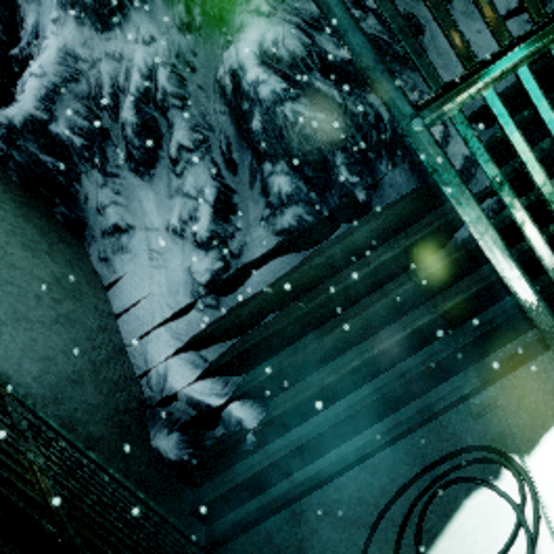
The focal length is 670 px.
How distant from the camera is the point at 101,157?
4.38 m

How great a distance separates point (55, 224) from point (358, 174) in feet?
6.56

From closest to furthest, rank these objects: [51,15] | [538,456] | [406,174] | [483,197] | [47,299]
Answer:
1. [538,456]
2. [483,197]
3. [406,174]
4. [47,299]
5. [51,15]

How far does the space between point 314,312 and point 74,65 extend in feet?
7.08

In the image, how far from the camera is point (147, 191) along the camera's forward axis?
437cm

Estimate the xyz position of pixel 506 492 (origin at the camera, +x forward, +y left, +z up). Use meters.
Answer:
(2.92, -1.02, -0.92)

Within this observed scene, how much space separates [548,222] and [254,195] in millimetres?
1737

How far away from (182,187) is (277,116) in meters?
0.87

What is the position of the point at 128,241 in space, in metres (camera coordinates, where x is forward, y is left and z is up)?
(4.48, 0.91, 0.26)

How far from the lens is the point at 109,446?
3845 millimetres

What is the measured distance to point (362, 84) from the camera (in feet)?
11.8

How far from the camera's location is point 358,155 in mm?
3780

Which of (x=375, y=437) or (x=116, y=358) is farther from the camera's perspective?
(x=116, y=358)

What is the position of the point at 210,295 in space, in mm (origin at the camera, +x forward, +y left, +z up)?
(4225, 376, -84)

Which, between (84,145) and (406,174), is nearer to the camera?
(406,174)

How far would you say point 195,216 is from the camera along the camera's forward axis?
13.7ft

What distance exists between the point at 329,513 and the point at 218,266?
1537 millimetres

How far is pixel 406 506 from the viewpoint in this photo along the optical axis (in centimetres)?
326

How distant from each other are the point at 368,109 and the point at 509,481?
204 cm

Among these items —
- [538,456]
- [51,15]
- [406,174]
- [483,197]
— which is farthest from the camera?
[51,15]

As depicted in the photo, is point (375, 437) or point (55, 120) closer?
point (375, 437)

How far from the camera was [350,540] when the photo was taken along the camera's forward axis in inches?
132

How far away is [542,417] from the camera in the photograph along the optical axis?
3058mm
